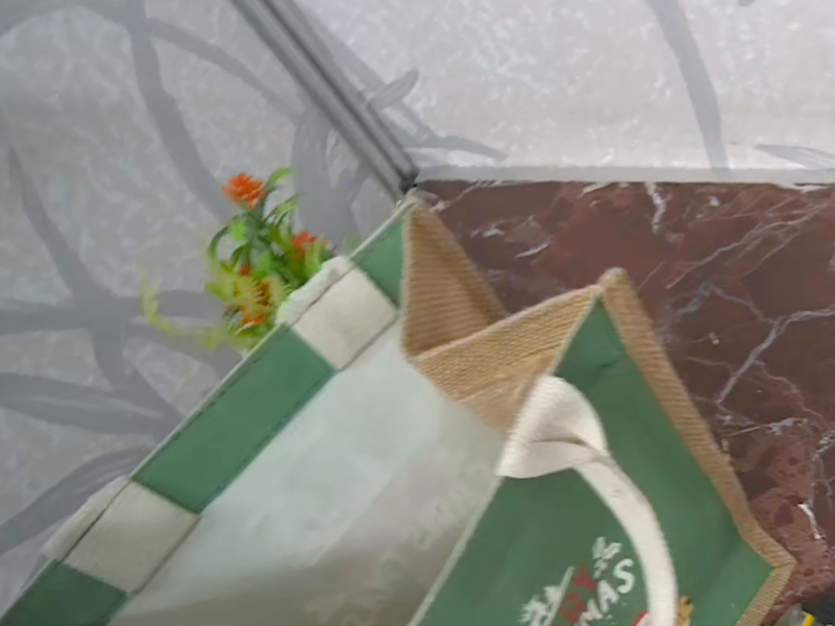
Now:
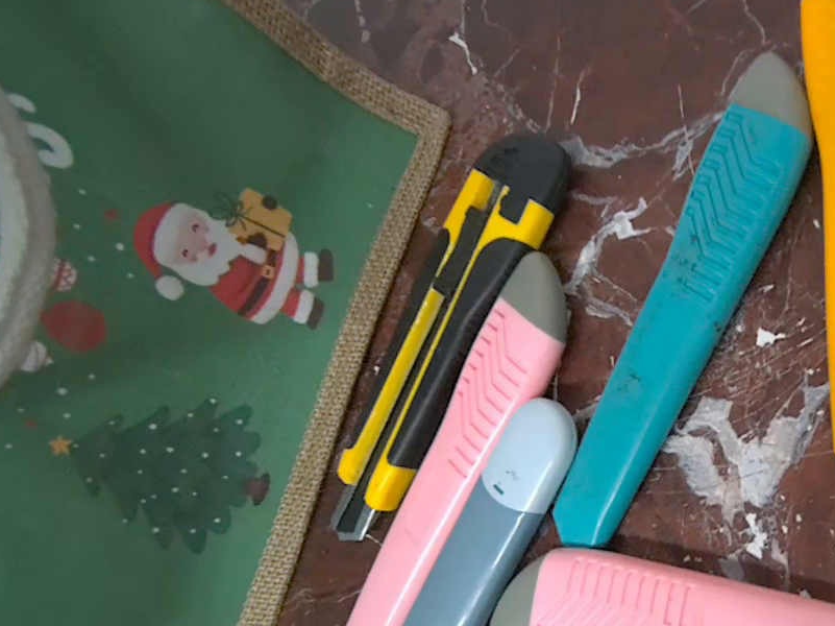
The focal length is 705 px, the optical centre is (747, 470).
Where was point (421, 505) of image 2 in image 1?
out of view
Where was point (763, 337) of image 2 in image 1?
out of view
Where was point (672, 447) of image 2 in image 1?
out of view
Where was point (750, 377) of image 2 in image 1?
out of view
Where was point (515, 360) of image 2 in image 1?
out of view
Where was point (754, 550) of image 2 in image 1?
out of view
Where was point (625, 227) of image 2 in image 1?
out of view
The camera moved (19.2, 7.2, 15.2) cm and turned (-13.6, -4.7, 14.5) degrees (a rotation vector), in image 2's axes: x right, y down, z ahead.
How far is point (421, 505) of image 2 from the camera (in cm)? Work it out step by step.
Same point in image 1: out of view, so can't triangulate
Depth ≈ 25.2 cm
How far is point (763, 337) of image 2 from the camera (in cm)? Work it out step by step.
Same point in image 1: out of view, so can't triangulate
Depth ≈ 22.2 cm
